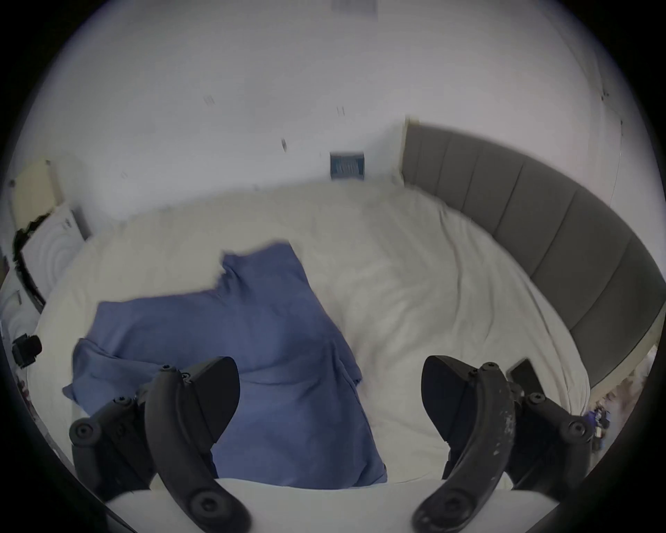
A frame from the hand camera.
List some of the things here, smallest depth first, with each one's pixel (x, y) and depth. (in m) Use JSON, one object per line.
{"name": "white bed sheet", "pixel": [406, 278], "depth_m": 0.375}
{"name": "wall socket", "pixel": [343, 165], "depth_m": 0.909}

